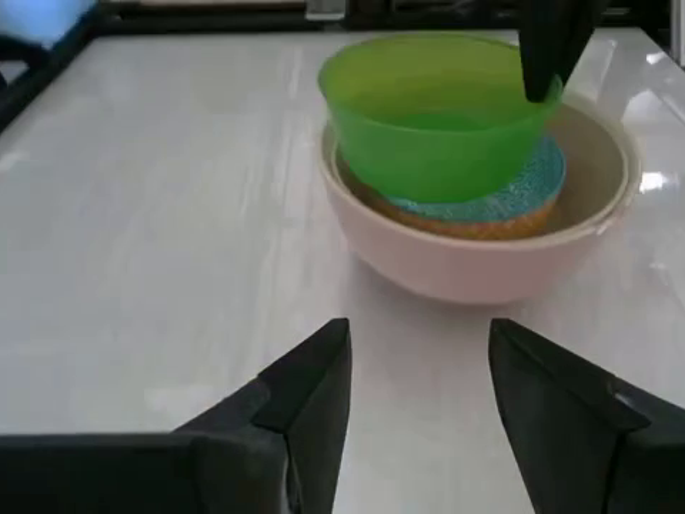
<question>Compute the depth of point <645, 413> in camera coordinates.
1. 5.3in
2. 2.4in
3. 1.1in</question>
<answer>2</answer>
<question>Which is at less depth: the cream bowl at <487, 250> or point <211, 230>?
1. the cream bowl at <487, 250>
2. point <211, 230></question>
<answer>1</answer>
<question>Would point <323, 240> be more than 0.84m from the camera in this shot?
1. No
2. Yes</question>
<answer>1</answer>
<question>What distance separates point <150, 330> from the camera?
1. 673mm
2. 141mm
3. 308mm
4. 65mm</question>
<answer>3</answer>
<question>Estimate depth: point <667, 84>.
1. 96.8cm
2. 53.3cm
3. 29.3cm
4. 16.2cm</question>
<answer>2</answer>
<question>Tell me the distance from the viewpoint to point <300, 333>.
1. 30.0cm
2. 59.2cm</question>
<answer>1</answer>
